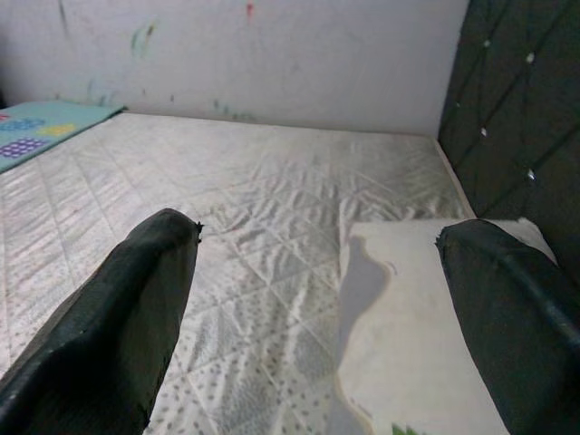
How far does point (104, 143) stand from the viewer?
48.42 inches

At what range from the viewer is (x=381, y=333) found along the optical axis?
410 mm

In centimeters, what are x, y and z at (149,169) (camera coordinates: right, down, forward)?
(-40.8, -12.9, 106.6)

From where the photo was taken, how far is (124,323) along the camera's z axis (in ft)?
0.200

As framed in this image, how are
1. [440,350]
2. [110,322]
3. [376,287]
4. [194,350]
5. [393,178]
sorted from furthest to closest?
1. [393,178]
2. [194,350]
3. [376,287]
4. [440,350]
5. [110,322]

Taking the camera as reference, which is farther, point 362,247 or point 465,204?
point 465,204

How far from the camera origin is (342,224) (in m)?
0.850

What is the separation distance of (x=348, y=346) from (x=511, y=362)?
0.381 metres

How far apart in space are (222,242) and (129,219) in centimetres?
23.7

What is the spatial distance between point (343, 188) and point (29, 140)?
105.0 cm

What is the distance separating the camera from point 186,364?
531 millimetres

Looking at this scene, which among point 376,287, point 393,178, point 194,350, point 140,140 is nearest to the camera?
point 376,287

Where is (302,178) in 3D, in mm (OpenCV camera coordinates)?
(32, -97, 1038)

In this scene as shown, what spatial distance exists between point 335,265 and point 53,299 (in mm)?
504

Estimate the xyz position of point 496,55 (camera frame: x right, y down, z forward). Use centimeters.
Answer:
(47.8, -36.8, 86.1)

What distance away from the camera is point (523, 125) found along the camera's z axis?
0.703 metres

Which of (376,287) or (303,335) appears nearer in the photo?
(376,287)

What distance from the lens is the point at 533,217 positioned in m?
0.639

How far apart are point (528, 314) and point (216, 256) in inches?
27.69

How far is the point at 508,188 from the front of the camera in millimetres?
735

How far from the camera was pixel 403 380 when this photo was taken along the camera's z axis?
1.162 ft

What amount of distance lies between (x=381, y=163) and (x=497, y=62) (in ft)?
1.289

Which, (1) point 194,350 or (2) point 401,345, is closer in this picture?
(2) point 401,345
